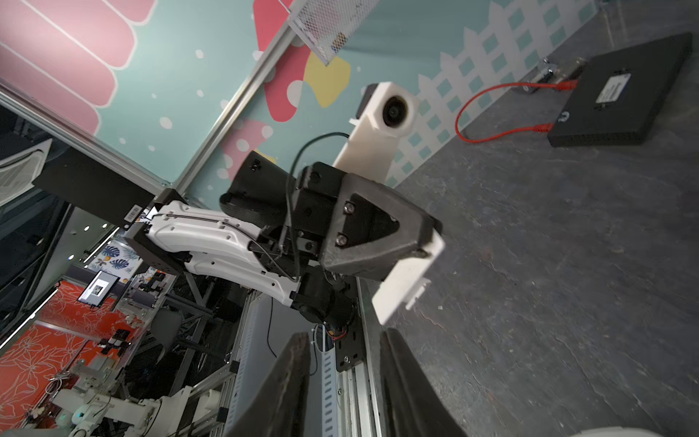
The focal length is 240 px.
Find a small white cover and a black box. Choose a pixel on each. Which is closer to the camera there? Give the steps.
Small white cover: pixel (408, 280), depth ≈ 12.5 cm
Black box: pixel (624, 94), depth ≈ 34.0 cm
Comparison: 12.5 < 34.0
Closer: small white cover
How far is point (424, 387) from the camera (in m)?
0.070
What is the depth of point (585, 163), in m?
0.353
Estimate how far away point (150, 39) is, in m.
0.492
